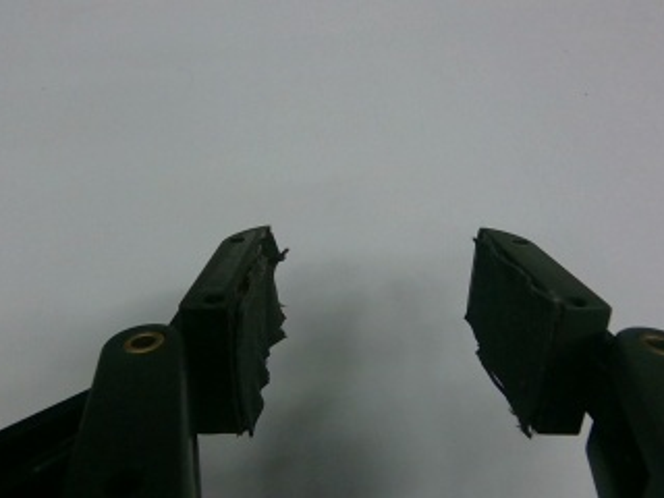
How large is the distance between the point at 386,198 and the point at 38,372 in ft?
0.430

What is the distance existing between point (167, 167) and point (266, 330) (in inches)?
4.36

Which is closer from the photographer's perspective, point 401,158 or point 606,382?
point 606,382

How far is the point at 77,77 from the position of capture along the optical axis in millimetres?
204

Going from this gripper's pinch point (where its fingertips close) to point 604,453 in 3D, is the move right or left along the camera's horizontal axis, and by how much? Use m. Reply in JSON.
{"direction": "right", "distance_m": 0.031}

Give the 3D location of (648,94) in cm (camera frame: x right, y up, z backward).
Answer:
(15.8, 7.7, -22.2)

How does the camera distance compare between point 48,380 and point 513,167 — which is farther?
point 513,167

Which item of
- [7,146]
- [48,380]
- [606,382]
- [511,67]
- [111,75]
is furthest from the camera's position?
[511,67]

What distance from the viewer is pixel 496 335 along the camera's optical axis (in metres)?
0.094

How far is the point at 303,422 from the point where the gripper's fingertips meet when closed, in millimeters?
50

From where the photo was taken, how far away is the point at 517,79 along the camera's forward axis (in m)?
0.222

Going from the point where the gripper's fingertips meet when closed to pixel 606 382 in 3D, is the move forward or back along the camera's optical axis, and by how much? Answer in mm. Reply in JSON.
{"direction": "back", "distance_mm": 45}

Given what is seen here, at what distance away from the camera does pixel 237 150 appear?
186 millimetres

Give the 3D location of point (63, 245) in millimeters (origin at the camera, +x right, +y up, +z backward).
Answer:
(-95, 1, -158)

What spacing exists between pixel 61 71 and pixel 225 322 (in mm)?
195

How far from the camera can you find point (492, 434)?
0.433 feet

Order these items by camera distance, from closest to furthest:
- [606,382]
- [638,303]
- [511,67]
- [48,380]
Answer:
1. [606,382]
2. [48,380]
3. [638,303]
4. [511,67]

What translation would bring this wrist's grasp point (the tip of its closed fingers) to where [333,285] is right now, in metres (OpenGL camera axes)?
(-0.009, -0.005, -0.042)

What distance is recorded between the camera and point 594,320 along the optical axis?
0.238 feet

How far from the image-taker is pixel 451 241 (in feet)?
0.550

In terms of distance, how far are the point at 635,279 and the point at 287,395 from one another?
0.433 ft

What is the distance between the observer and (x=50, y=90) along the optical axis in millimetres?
199

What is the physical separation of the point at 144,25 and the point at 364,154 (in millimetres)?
136

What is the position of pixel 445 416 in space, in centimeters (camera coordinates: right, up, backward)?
(3.4, -5.0, -13.4)

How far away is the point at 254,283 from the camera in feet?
0.288

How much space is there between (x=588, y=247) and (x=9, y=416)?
20.0 centimetres

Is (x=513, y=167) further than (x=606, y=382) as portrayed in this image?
Yes
